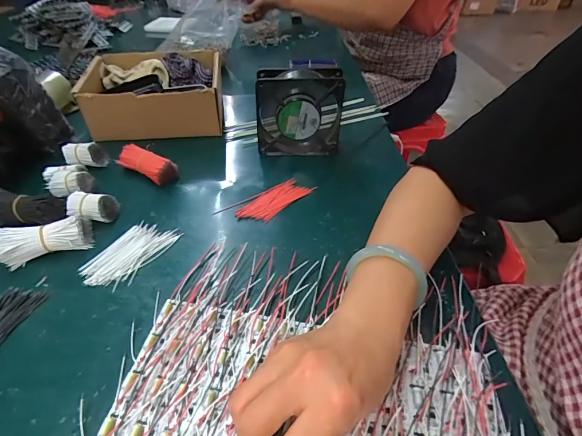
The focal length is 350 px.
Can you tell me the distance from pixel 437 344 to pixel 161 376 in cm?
23.5

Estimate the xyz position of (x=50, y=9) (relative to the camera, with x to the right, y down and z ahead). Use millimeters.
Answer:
(-683, -594, 940)

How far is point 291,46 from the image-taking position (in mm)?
966

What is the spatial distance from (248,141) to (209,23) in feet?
1.231

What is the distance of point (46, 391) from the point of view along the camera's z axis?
0.883ft

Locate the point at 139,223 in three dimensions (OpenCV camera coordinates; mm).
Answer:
(-189, 7, 422)

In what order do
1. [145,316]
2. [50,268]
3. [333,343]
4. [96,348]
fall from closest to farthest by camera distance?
[333,343]
[96,348]
[145,316]
[50,268]

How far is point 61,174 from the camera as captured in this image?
0.446m

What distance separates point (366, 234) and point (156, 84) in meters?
0.430

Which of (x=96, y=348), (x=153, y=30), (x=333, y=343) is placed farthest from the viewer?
(x=153, y=30)

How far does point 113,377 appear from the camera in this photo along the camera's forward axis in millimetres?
281

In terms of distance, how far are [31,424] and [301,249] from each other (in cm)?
28.0

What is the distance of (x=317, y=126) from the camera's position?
0.509 metres

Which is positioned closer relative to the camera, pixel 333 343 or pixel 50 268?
pixel 333 343

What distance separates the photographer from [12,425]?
0.814 ft

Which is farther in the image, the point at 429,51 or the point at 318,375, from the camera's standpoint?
the point at 429,51

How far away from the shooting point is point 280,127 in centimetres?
50.0

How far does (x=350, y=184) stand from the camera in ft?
1.581

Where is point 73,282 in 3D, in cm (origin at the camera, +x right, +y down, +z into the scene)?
(-23.1, 6.8, 35.2)

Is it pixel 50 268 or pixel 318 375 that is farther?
pixel 50 268

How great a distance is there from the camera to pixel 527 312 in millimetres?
396

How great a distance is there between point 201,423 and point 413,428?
155mm

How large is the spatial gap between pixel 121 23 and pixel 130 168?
38.33 inches
